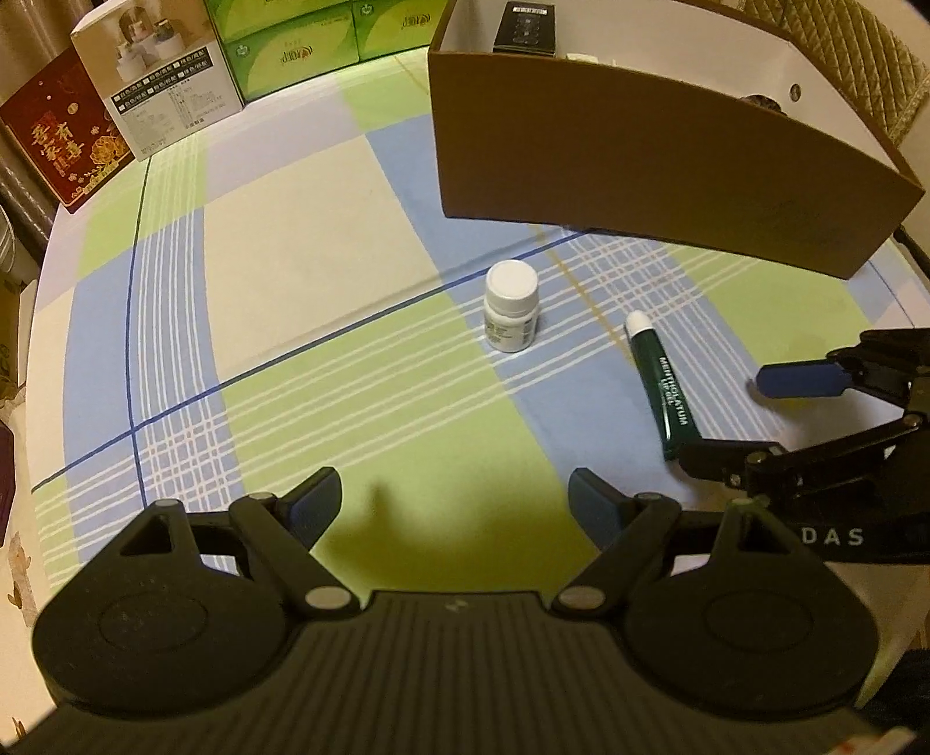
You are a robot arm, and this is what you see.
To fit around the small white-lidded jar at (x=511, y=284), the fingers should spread 2.6 cm.
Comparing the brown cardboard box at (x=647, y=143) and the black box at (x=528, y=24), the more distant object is the black box.
